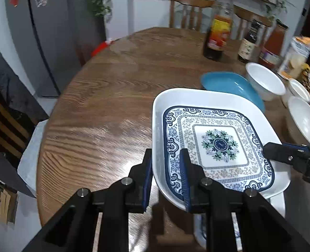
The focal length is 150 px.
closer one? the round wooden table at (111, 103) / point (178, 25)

the round wooden table at (111, 103)

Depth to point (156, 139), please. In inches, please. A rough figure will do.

around 5 inches

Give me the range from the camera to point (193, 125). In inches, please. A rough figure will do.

around 6 inches

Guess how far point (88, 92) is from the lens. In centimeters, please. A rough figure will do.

around 29 centimeters

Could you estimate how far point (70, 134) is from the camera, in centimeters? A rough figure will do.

around 23 centimeters

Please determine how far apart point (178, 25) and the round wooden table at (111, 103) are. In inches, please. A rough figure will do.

around 47 inches

